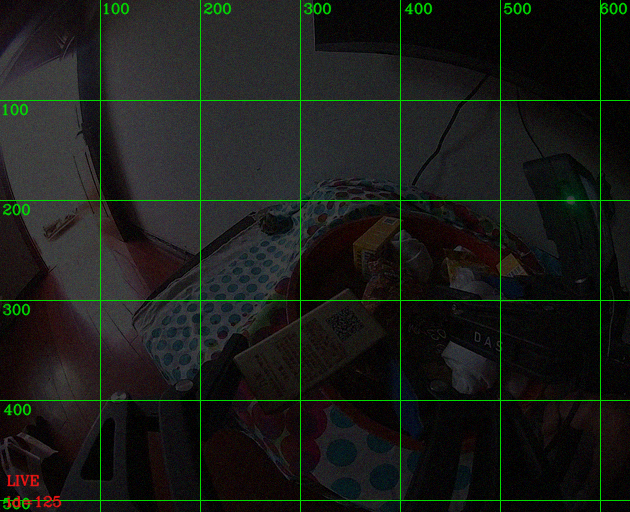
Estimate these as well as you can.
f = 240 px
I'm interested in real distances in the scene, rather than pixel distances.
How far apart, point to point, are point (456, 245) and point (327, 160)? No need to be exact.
349 millimeters
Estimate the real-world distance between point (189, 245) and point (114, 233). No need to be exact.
1076 millimeters
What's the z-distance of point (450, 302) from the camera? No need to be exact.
156 millimeters
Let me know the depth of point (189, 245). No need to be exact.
1133 millimeters
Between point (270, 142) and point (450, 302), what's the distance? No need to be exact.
579 millimeters
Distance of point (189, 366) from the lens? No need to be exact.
350 millimeters
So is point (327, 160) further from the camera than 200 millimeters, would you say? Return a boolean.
true
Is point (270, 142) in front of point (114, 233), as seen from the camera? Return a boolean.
true
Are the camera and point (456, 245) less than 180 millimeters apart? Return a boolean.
false
